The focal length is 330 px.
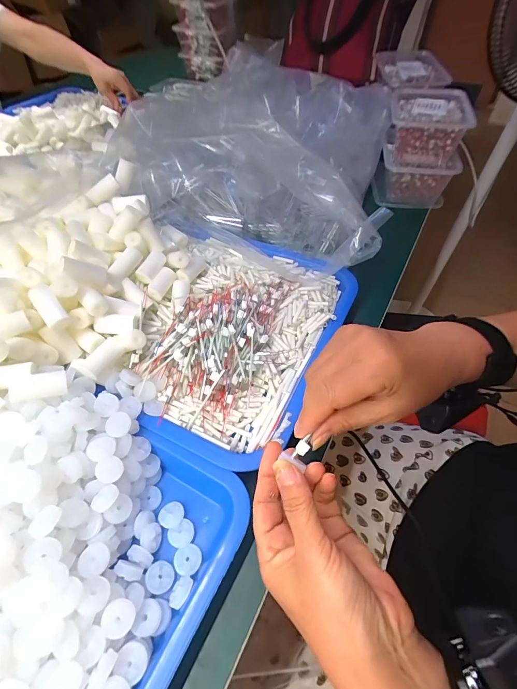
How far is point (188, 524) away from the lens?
0.278 metres

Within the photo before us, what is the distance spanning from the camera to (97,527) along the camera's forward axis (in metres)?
0.251

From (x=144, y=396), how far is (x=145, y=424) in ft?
0.098

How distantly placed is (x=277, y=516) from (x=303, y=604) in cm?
5.5

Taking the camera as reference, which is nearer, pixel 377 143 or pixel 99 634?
pixel 99 634

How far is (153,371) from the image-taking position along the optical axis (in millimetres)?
342

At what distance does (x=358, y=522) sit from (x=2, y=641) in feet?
1.376

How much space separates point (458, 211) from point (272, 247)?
881 millimetres

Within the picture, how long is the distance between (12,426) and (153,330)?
0.160m

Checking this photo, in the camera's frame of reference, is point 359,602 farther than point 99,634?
No

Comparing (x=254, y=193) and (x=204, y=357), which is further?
(x=254, y=193)

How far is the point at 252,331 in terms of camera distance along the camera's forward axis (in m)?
0.354

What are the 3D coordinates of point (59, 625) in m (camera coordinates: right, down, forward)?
(-0.126, 0.178, 0.210)

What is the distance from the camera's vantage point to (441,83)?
22.07 inches

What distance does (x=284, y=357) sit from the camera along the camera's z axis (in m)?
0.368

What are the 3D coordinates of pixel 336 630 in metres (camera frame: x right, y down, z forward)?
(0.042, 0.153, 0.176)

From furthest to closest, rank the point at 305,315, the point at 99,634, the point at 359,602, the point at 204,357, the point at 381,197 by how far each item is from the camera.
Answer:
1. the point at 381,197
2. the point at 305,315
3. the point at 204,357
4. the point at 99,634
5. the point at 359,602

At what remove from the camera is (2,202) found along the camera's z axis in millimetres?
383

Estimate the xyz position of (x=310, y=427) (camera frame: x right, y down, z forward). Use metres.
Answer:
(0.037, 0.059, 0.236)

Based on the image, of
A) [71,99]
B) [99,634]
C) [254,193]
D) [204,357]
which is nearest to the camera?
[99,634]

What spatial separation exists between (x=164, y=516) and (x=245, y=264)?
308mm

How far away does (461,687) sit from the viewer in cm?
17.5

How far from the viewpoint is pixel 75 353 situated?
0.335 meters
